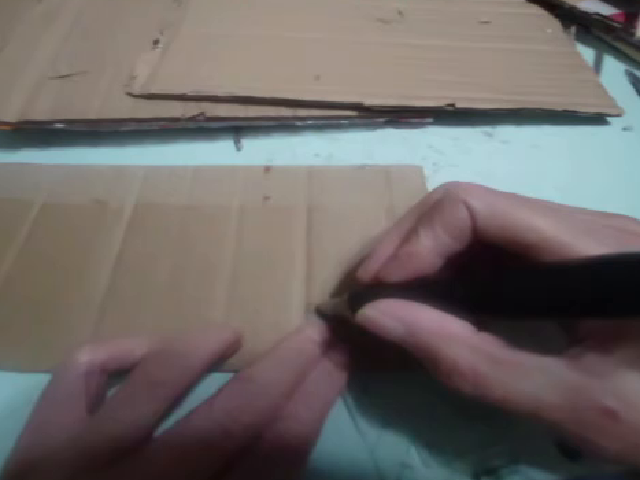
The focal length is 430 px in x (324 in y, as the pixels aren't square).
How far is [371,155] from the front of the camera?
0.730 feet

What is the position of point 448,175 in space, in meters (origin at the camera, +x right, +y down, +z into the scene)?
(0.066, -0.044, 0.218)

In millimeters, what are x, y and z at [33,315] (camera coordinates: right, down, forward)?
(-118, 39, 187)

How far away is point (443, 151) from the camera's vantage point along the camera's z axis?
0.737 ft

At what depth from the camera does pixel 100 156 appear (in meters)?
0.223

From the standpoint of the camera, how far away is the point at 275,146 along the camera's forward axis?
0.228 m

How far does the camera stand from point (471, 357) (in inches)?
4.80

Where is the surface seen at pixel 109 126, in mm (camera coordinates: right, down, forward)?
(-113, -79, 211)

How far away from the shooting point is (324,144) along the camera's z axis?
0.743 feet

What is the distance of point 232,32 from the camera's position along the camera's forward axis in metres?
0.228

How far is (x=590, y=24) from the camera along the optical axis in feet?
0.849

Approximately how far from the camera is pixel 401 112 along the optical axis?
0.706 feet
